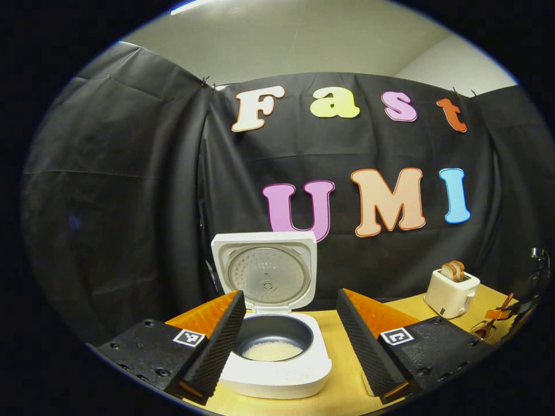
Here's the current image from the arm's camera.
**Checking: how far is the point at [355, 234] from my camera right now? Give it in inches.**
27.4 inches.

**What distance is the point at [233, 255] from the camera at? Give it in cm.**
41.4 centimetres.

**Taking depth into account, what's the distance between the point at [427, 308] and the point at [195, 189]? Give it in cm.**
115.7 centimetres.

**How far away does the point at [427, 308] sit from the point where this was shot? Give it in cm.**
43.4 centimetres.

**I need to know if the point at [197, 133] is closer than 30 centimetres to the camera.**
No.

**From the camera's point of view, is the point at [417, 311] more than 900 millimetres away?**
No.

